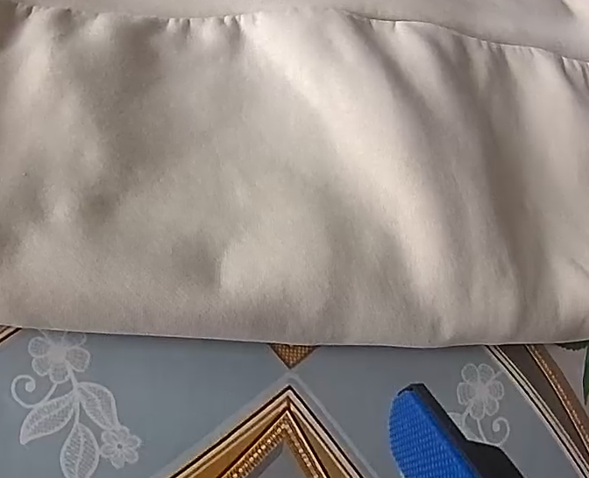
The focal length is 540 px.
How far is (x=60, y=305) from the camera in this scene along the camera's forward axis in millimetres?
161

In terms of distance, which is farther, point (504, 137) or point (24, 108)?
point (504, 137)

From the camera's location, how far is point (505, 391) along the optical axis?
202mm

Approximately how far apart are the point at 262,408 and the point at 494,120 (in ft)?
0.557

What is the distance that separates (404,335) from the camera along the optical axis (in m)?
0.186

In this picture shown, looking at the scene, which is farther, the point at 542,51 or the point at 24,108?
the point at 542,51

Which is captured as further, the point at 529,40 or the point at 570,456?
the point at 529,40

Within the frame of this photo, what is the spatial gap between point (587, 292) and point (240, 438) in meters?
0.155

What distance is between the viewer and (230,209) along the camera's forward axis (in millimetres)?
189

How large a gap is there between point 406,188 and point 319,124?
45mm

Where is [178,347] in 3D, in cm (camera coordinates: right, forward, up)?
(-4.0, 18.2, -3.8)

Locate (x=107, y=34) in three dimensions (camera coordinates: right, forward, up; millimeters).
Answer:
(-82, 223, 95)

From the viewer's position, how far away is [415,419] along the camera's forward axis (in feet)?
0.350

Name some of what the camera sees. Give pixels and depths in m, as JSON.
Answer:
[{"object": "beige garment", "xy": [260, 162], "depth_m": 0.206}, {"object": "table", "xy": [243, 442], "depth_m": 0.175}]

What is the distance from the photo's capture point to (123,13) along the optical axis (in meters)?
0.238

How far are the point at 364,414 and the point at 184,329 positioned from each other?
0.072m

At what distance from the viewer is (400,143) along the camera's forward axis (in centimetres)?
20.4

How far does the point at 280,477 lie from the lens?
173mm
